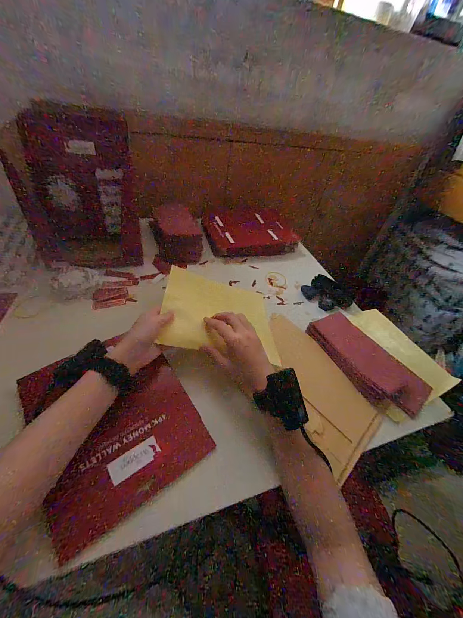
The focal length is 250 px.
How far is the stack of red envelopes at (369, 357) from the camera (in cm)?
48.4
